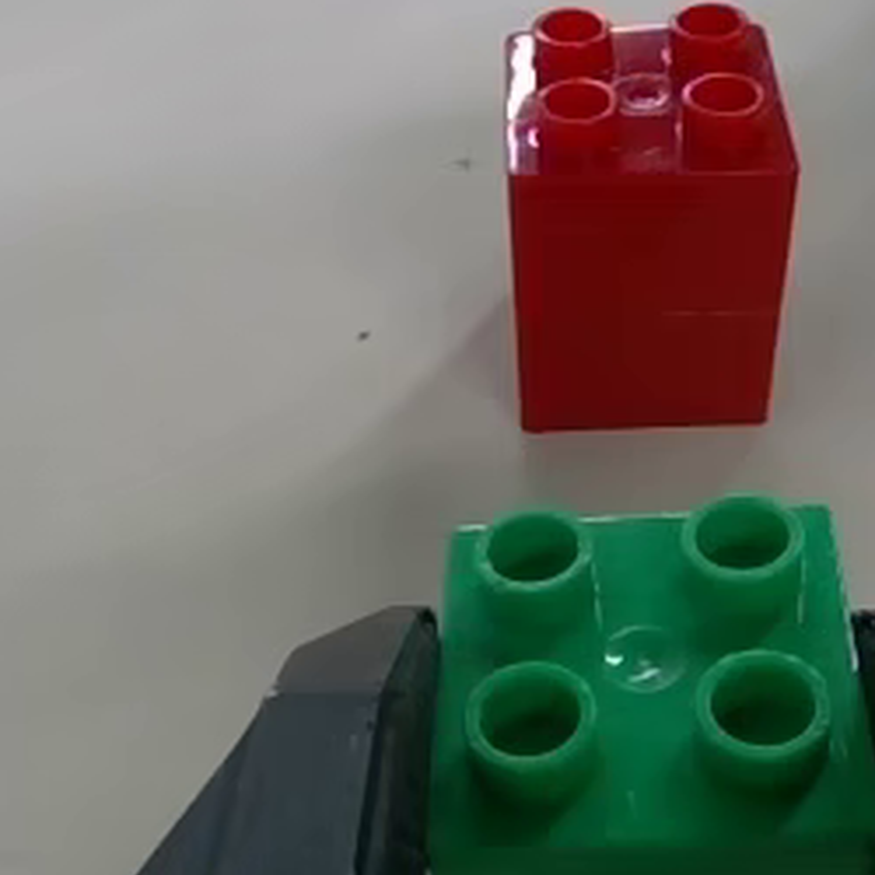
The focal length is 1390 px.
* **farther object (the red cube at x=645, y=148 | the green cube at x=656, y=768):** the red cube
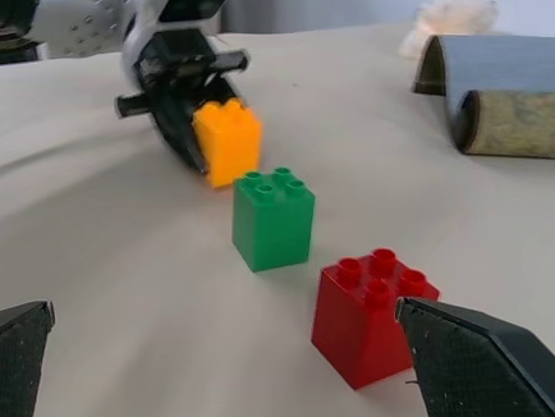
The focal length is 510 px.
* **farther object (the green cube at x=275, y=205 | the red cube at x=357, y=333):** the green cube
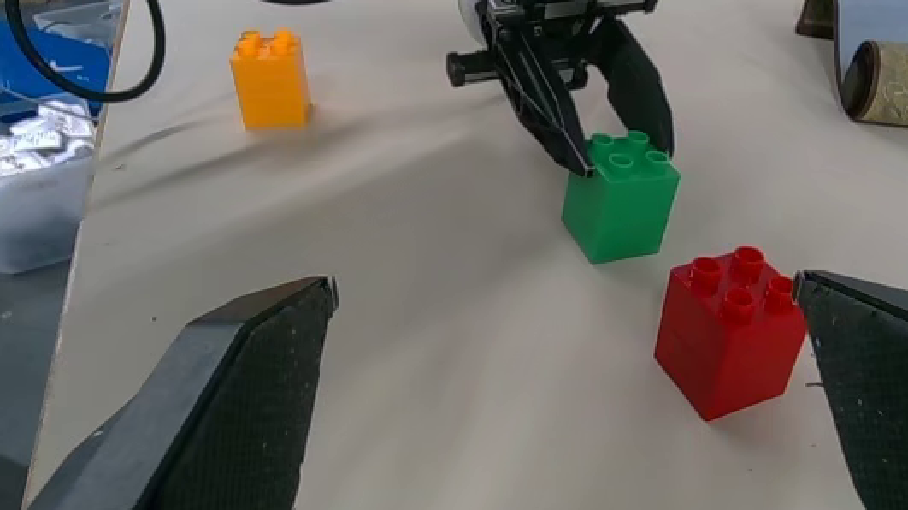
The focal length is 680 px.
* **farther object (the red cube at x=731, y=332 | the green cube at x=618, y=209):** the green cube
